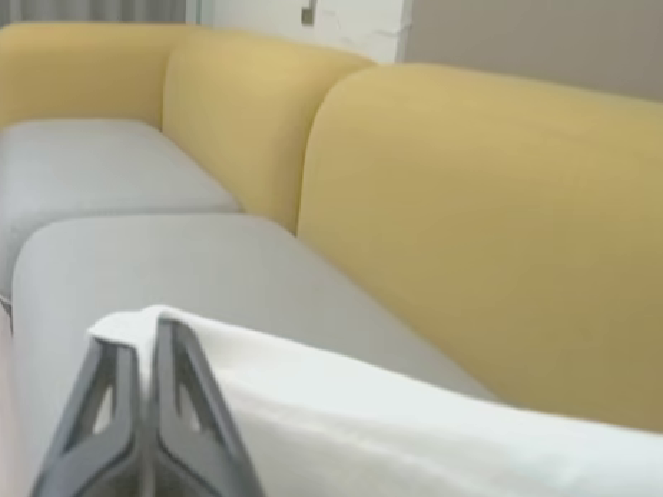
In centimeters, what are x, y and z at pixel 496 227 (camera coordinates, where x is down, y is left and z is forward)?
(-2.7, -20.7, 100.9)

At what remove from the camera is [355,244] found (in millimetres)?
1341

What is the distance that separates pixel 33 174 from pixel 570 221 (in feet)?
4.28

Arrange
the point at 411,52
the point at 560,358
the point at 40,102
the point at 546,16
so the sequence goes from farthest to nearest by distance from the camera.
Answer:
the point at 40,102 > the point at 411,52 > the point at 546,16 > the point at 560,358

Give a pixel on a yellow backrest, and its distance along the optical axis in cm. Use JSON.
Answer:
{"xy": [656, 252], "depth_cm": 80.5}

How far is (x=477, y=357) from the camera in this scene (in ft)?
3.37

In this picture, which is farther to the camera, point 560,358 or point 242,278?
point 242,278

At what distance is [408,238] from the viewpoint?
3.901ft

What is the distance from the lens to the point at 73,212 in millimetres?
1428

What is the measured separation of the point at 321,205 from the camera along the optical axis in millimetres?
1471

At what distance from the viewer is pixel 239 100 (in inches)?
70.94

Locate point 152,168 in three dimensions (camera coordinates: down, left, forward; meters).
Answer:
(-0.215, 0.465, 1.808)

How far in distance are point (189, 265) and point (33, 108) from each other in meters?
1.60

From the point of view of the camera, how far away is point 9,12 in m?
3.08

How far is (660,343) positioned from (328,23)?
1.54m

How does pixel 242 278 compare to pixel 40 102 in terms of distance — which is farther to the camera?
pixel 40 102

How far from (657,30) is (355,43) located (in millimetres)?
913

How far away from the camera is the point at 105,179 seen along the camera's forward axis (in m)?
1.67
